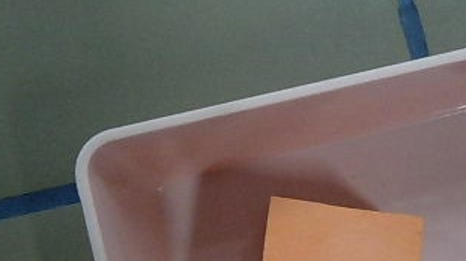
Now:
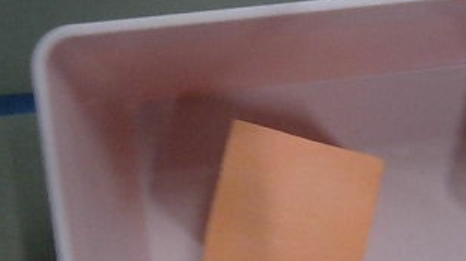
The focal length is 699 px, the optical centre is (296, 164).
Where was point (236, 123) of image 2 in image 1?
moved
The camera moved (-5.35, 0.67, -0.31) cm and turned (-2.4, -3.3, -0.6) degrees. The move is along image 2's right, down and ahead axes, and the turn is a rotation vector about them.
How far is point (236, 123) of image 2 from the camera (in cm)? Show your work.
Same point in image 1: it moved, so can't triangulate
Depth by eye ≈ 28.0 cm
